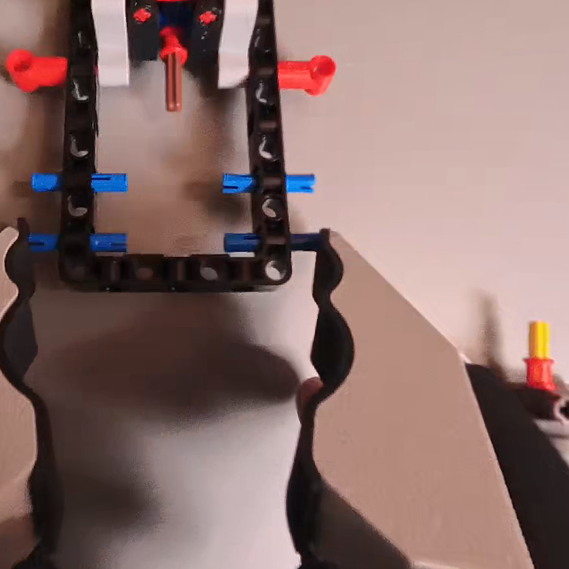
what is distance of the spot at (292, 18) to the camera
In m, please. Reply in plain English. Around 0.165 metres.
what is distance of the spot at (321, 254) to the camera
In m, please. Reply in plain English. Around 0.130 metres.
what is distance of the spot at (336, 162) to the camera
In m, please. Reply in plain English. Around 0.167 metres.
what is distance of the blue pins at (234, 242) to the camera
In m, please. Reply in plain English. Around 0.134 metres.
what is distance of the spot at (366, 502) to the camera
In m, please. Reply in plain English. Around 0.071 metres.
